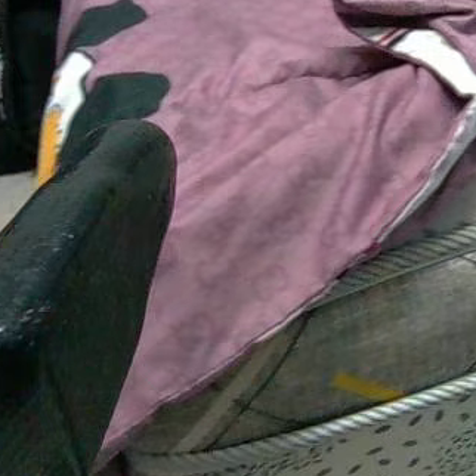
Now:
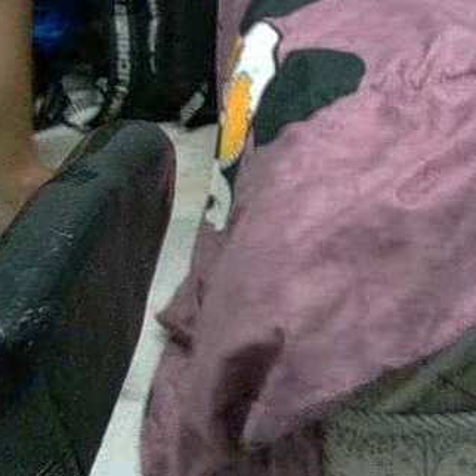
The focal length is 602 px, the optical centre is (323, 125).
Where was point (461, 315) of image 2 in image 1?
[240, 333]
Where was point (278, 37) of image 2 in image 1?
[91, 65]
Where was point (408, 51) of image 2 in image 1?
[216, 66]
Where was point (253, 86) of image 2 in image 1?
[62, 118]
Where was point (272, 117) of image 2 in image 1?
[72, 148]
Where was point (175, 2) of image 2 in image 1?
[20, 43]
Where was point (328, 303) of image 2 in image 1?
hidden
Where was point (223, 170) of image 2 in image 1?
hidden
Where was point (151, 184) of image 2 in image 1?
on the gripper
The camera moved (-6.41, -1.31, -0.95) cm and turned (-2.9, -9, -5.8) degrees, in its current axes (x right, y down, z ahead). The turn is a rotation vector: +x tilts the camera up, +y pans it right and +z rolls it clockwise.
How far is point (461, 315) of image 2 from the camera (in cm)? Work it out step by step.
In image 1: (240, 333)
Lens distortion: small
Corrected for the turn = (240, 333) rotated by (2.9, 9, 5.8) degrees = (317, 293)
Shift in x = 317 - 461 = -144 px
Pixels from centre = 317 - 323 = -6 px
Depth = (focal length * move right - pixels from centre * move ahead) / shift = (602 * (-6.41) - (-6) * (-0.95)) / (-144) = (-3858.82 - 5.7) / (-144) = -3864.52 / (-144) = 26.8 cm
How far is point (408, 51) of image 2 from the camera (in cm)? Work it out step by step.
In image 1: (216, 66)
Lens distortion: small
Corrected for the turn = (216, 66) rotated by (2.9, 9, 5.8) degrees = (319, 30)
Shift in x = 319 - 408 = -89 px
Pixels from centre = 319 - 323 = -4 px
Depth = (focal length * move right - pixels from centre * move ahead) / shift = (602 * (-6.41) - (-4) * (-0.95)) / (-89) = (-3858.82 - 3.8) / (-89) = -3862.62 / (-89) = 43.4 cm
